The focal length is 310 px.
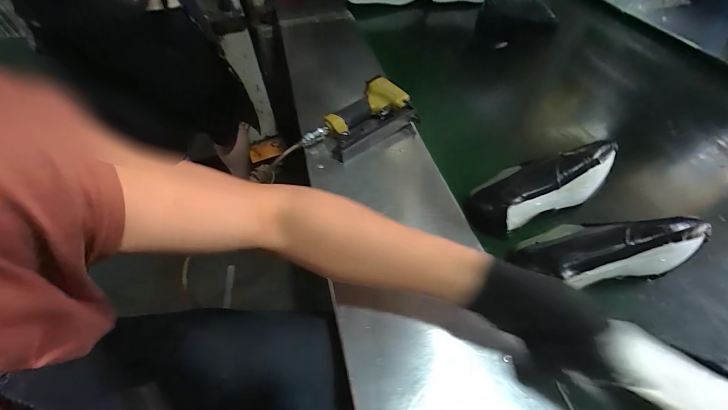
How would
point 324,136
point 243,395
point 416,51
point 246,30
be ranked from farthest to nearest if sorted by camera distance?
point 246,30 → point 416,51 → point 324,136 → point 243,395

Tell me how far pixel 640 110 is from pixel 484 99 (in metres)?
0.95

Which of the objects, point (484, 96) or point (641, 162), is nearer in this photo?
point (484, 96)

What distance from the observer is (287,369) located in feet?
1.47

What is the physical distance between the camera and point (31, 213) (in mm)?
151

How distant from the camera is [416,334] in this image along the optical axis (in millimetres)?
376

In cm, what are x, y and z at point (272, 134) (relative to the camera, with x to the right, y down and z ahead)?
(-45.2, -34.9, 154.1)

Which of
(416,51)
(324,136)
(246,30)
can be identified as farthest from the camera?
(246,30)

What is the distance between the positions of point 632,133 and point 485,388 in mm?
1923

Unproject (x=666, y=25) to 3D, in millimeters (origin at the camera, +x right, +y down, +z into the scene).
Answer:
(1024, -607, 1054)

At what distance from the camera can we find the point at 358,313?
0.39m

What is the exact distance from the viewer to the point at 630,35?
135.4 centimetres

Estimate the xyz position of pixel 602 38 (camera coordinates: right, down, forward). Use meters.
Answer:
(1.065, -0.742, 1.390)

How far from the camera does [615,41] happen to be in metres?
1.39

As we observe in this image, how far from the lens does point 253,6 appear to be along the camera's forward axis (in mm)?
1197

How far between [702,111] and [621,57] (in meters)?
0.51

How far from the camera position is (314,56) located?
1.02 m

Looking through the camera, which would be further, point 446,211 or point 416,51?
point 416,51

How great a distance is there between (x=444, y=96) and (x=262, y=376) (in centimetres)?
116.5

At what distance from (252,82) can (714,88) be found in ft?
6.72

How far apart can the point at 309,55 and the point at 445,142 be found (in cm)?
80.5

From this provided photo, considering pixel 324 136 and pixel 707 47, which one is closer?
pixel 324 136

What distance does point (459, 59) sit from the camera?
103.6 centimetres
